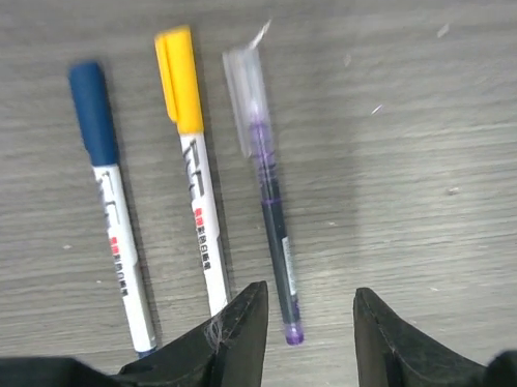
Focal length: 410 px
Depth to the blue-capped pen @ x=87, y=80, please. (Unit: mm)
163 mm or so.
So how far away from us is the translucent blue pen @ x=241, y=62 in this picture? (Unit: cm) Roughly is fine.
17 cm.
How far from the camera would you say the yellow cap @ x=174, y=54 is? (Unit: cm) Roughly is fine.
The depth is 16 cm.
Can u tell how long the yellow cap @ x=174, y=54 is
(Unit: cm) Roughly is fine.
Maybe 4 cm.
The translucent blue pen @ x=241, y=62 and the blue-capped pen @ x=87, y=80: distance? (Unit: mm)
Somewhere around 63 mm.
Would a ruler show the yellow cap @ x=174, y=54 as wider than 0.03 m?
No.
